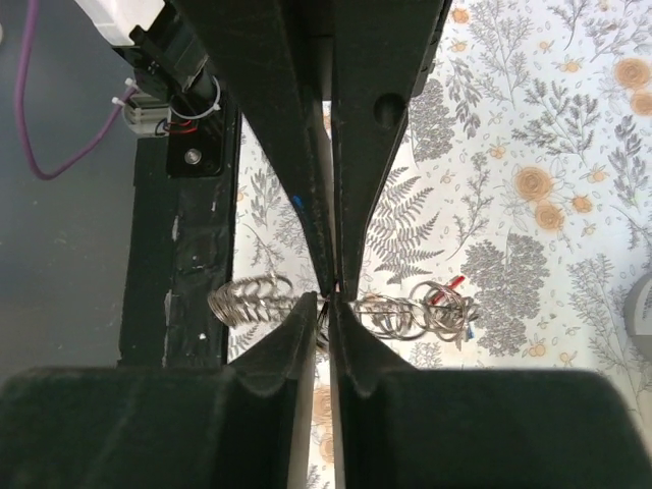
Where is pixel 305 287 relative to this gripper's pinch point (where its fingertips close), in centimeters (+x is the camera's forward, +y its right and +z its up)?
(29.2, -2.2, -2.4)

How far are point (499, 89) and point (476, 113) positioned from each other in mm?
43

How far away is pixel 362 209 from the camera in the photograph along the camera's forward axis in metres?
0.123

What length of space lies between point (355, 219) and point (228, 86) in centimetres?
5.3

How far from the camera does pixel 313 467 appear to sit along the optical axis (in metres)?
0.399

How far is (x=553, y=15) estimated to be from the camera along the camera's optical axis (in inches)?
19.10

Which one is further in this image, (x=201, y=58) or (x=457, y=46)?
(x=457, y=46)

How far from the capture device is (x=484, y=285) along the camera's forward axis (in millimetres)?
422

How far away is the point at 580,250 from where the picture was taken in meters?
0.421

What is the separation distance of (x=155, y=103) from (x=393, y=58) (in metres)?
0.503

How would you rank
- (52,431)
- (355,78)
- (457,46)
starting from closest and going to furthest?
(52,431) < (355,78) < (457,46)

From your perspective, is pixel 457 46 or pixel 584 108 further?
pixel 457 46

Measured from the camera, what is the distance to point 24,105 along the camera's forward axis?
21.00 inches

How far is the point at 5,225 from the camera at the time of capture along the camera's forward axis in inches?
19.50

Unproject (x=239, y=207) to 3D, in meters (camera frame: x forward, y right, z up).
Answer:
(0.467, -0.101, 0.049)

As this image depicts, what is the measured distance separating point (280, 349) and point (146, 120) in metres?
0.500

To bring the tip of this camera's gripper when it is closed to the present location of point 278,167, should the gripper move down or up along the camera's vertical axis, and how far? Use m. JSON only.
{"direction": "up", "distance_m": 0.043}

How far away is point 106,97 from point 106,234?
0.189 meters

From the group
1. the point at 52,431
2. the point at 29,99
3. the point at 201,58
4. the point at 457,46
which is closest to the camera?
the point at 52,431

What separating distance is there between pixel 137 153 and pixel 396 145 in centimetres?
47.1

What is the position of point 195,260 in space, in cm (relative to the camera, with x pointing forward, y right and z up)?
(46.0, -15.1, -1.3)

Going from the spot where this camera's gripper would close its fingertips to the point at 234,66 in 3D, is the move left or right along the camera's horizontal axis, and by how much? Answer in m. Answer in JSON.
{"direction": "left", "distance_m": 0.020}

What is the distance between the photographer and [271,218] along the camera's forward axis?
18.14 inches

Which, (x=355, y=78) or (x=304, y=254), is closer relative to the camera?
(x=355, y=78)

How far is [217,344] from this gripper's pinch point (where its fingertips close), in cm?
32.1

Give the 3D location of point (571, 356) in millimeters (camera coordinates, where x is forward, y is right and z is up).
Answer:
(399, 246, -108)

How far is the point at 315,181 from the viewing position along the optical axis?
0.387 feet
